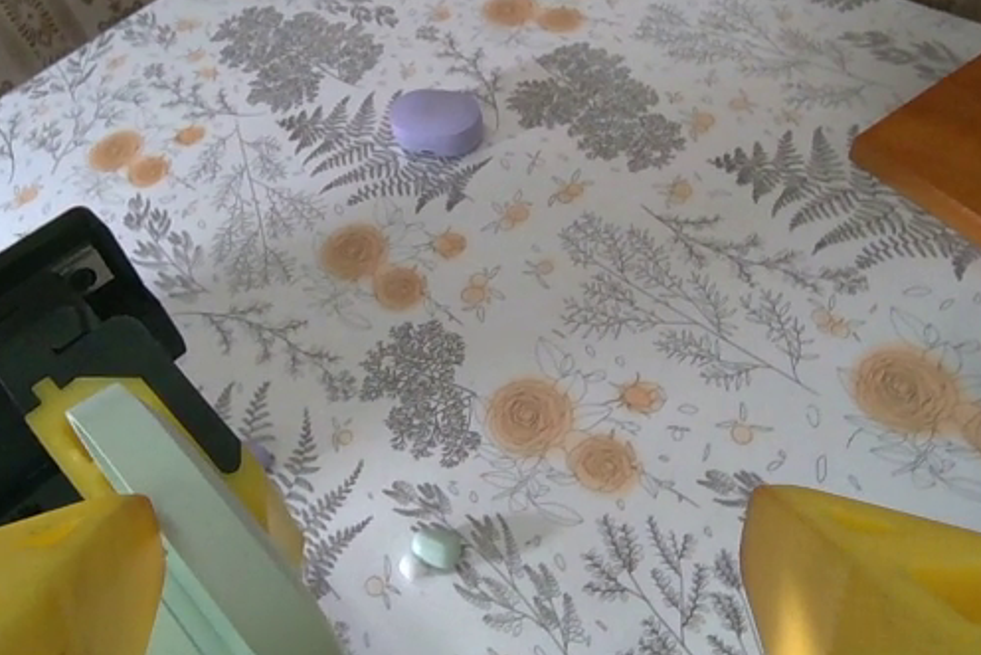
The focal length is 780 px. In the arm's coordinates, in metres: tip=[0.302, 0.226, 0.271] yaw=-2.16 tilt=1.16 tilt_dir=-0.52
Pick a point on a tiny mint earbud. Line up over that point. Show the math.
Tiny mint earbud: pixel (438, 549)
Spot straight below the gripper: below the image
Gap right in the image: about -0.040 m
Gap up in the image: about 0.081 m
Image right, in the arm's axes = (cos(yaw), sin(yaw)) = (cos(-2.16), sin(-2.16)) = (-0.556, -0.831)
Image up, in the arm's axes = (-sin(yaw), cos(yaw)) = (0.831, -0.556)
Move = gap right * image right + gap up * image up = -0.040 * (-0.556, -0.831) + 0.081 * (0.831, -0.556) = (0.090, -0.012) m
Goal = tip + move = (0.302, 0.226) + (0.090, -0.012) = (0.392, 0.214) m
Length of the move = sqrt(0.090^2 + (-0.012)^2) = 0.091 m
Lined up before the move (within 0.02 m)? 0.091 >= 0.02, so no
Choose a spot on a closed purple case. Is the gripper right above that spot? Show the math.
Closed purple case: pixel (438, 121)
Spot straight below the gripper: below the image
Gap right in the image: about -0.036 m
Gap up in the image: about 0.332 m
Image right, in the arm's axes = (cos(yaw), sin(yaw)) = (cos(-2.16), sin(-2.16)) = (-0.556, -0.831)
Image up, in the arm's axes = (-sin(yaw), cos(yaw)) = (0.831, -0.556)
Move = gap right * image right + gap up * image up = -0.036 * (-0.556, -0.831) + 0.332 * (0.831, -0.556) = (0.296, -0.155) m
Goal = tip + move = (0.302, 0.226) + (0.296, -0.155) = (0.598, 0.071) m
Length of the move = sqrt(0.296^2 + (-0.155)^2) = 0.334 m
Lined up (within 0.02 m)? 0.334 >= 0.02, so no
